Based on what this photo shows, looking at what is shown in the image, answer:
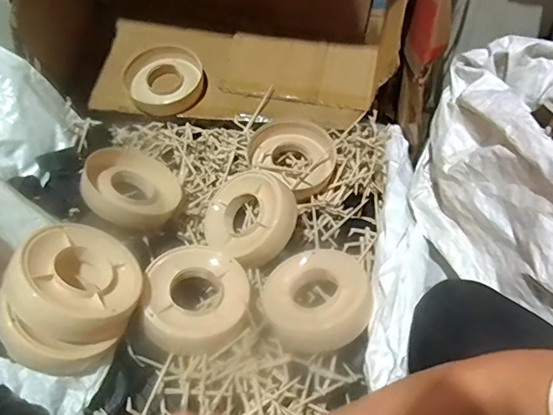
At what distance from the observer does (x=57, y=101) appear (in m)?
0.907

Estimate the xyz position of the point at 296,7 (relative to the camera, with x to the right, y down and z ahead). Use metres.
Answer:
(0.047, -0.479, 1.139)

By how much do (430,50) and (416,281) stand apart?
0.362 meters

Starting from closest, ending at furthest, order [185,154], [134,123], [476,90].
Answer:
[476,90], [185,154], [134,123]

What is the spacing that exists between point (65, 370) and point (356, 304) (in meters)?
0.385

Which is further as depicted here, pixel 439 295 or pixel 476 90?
pixel 476 90

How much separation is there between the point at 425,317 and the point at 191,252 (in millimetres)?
349

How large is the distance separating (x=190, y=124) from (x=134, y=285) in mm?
424

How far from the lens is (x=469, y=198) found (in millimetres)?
654

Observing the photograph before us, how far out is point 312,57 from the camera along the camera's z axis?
97.0 centimetres

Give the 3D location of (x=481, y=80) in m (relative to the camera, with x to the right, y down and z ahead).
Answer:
(0.284, -0.176, 0.659)

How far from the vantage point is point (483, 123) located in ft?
2.112

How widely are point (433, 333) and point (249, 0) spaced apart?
971mm

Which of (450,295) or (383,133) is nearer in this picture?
(450,295)

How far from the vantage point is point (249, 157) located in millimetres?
904

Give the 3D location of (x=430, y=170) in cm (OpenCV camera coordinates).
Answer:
(23.9, -5.8, 73.8)

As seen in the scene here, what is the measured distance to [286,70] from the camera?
0.979 m

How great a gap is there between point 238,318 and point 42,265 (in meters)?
0.256

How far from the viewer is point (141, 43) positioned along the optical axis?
972mm

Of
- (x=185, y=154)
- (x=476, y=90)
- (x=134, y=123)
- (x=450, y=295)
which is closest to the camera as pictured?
(x=450, y=295)

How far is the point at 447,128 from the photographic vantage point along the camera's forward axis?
2.257ft

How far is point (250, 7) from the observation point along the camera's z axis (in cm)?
119.1

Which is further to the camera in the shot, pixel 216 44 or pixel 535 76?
pixel 216 44
